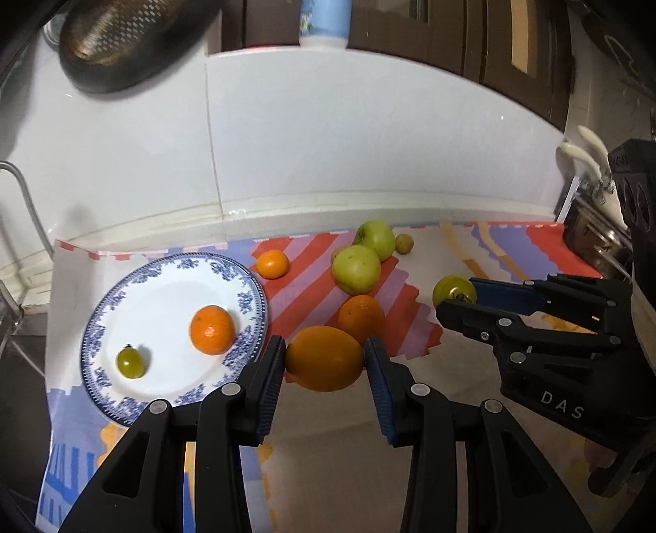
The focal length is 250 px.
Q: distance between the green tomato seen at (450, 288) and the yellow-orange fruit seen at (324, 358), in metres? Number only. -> 0.094
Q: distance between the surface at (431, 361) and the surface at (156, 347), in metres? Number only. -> 0.257
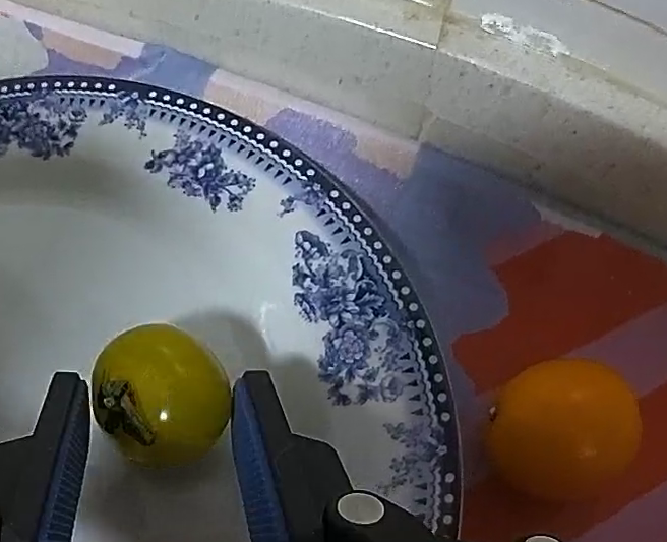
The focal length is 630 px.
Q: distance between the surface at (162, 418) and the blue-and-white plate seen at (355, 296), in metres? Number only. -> 0.055
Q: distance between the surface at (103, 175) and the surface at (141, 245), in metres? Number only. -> 0.024
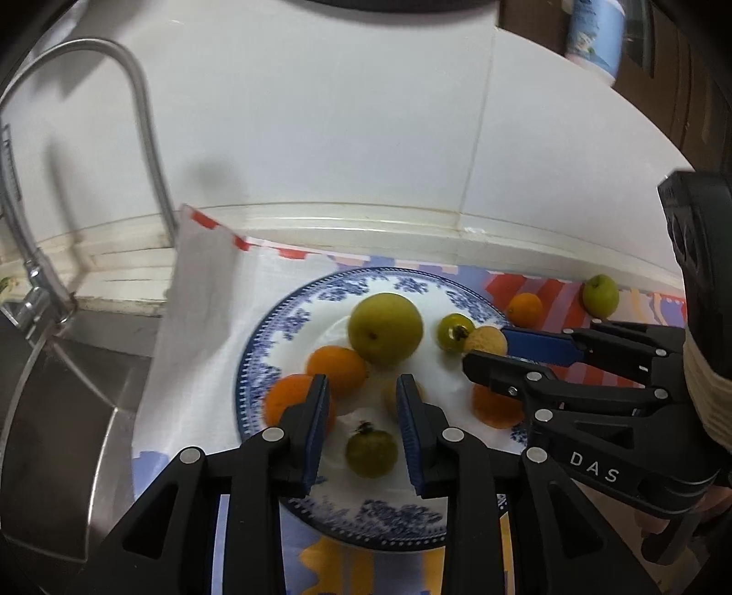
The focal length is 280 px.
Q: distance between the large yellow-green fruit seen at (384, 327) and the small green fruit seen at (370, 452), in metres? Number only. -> 0.073
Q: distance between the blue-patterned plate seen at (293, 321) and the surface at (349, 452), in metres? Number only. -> 0.109
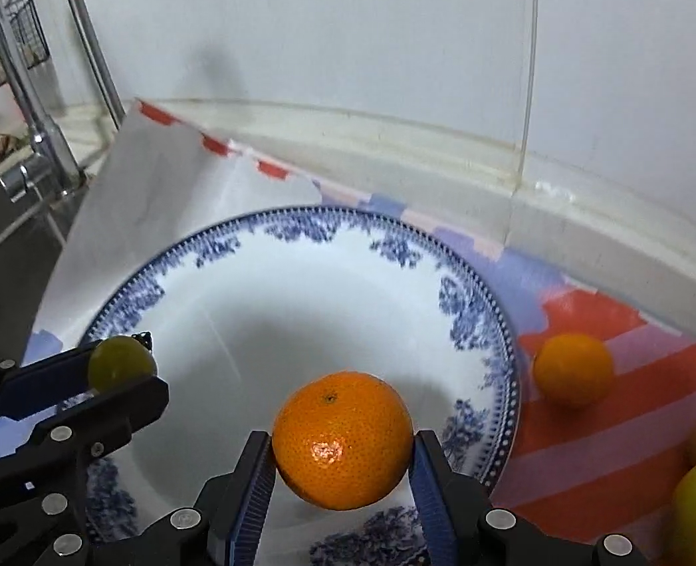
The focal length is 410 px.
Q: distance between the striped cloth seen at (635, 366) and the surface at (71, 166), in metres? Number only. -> 0.574
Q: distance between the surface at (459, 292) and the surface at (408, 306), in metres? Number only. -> 0.026
